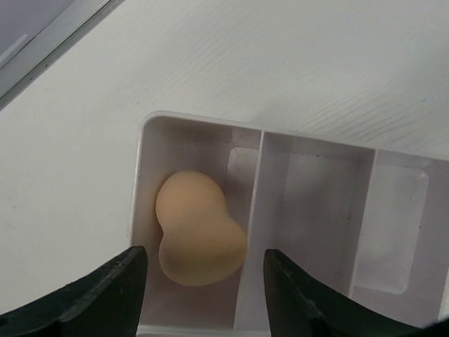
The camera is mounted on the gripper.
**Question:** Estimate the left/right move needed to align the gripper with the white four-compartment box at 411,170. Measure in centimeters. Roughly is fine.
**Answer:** Right by 13 centimeters

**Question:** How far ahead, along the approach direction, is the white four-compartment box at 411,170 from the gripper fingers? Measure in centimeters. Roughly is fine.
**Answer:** About 10 centimeters

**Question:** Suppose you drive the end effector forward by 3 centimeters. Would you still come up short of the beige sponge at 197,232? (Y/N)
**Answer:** N

